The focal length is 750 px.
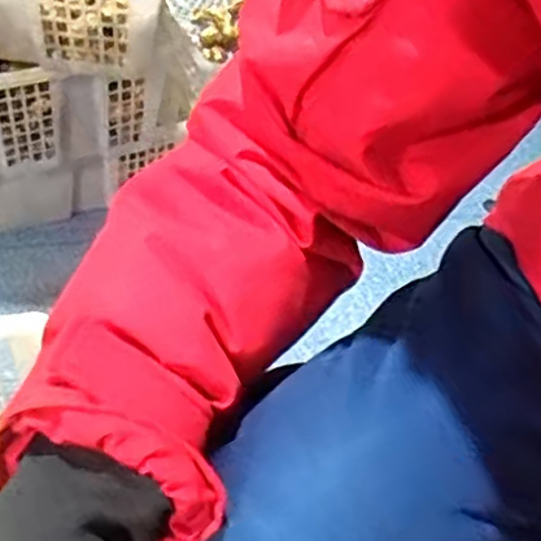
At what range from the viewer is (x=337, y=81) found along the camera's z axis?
1.068 ft

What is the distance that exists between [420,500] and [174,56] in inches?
21.40

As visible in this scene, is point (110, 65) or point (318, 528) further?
point (110, 65)

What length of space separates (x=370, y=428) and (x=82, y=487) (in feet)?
0.439

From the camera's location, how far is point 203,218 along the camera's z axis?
0.366m

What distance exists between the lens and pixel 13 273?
0.922 metres

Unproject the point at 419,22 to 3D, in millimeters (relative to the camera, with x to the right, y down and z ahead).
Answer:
(56, -95, 293)

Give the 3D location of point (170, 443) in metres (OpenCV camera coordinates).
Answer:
(-0.042, 0.070, 0.306)

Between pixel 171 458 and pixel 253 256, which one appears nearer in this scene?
pixel 171 458

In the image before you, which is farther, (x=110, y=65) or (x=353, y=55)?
(x=110, y=65)

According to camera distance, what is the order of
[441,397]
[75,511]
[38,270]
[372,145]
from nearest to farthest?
[75,511], [372,145], [441,397], [38,270]

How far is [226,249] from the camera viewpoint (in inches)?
14.17

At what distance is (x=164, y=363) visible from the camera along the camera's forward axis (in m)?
0.334

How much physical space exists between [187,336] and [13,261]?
0.667 m

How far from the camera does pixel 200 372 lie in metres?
0.339

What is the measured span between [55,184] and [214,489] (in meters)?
0.637

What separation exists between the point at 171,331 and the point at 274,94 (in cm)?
11.9

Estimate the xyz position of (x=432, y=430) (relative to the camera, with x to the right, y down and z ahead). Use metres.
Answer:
(0.071, 0.072, 0.359)

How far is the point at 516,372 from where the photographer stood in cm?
38.9

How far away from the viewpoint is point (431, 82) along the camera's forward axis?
306 millimetres

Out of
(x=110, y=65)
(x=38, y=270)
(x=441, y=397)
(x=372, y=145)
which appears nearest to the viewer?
(x=372, y=145)

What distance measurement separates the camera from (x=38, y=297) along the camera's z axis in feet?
2.971

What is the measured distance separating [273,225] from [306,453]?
4.34 inches
